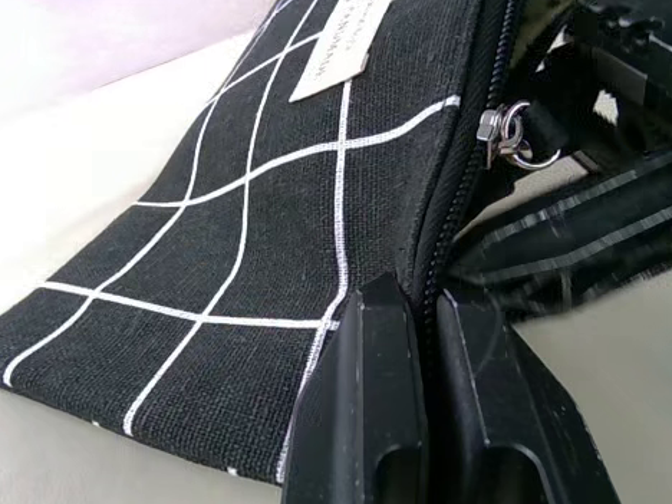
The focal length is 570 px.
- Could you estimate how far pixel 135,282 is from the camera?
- roughly 15.6 centimetres
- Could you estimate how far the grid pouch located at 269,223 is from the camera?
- roughly 14.3 centimetres
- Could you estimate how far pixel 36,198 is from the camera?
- roughly 20.4 centimetres
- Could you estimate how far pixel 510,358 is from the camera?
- roughly 6.8 centimetres
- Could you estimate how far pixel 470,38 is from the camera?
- roughly 10.9 centimetres
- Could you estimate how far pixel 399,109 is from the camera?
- roughly 12.0 centimetres
